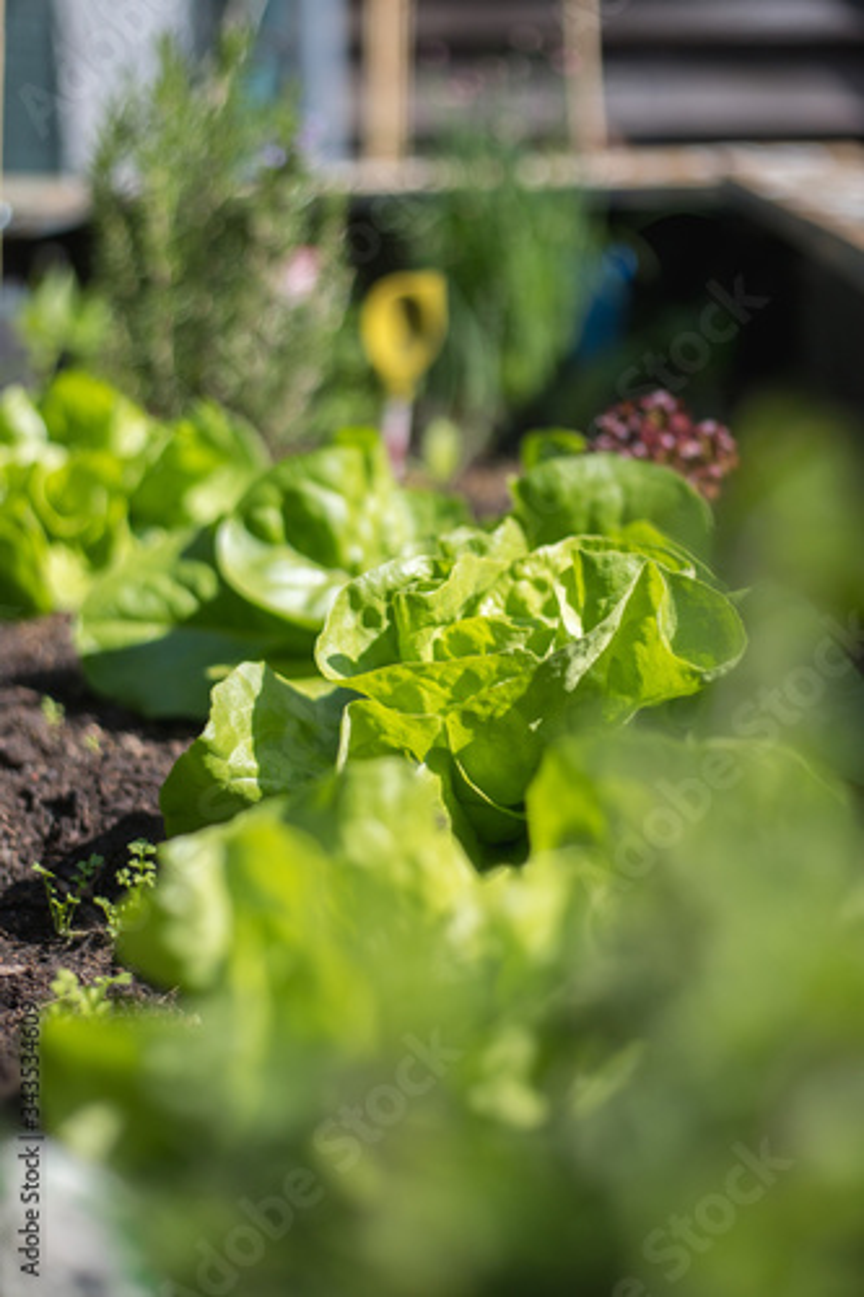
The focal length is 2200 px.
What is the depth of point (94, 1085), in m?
0.71
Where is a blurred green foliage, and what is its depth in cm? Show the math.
Position in the image: (214, 250)
Edge pixels: (172, 47), (271, 442)
Span in pixels = √((271 - 172)² + (442 - 47)²) = 407 px
True span ≈ 36.1 cm
Depth = focal length · true span / span in pixels = 2200 · 36.1 / 407 = 195.1 cm
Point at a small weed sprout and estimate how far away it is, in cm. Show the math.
Position in the image: (133, 888)
Edge pixels: (110, 935), (149, 844)
Span in pixels = √((149 - 110)² + (935 - 844)²) = 99 px
True span ≈ 4.4 cm
Depth = focal length · true span / span in pixels = 2200 · 4.4 / 99 = 97.8 cm
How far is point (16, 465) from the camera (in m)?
1.41
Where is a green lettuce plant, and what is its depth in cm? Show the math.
Position in the image: (481, 665)
Edge pixels: (164, 789), (709, 577)
Span in pixels = √((709 - 164)² + (789 - 577)²) = 585 px
True span ≈ 25.1 cm
Depth = focal length · true span / span in pixels = 2200 · 25.1 / 585 = 94.4 cm
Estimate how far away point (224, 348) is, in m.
1.96
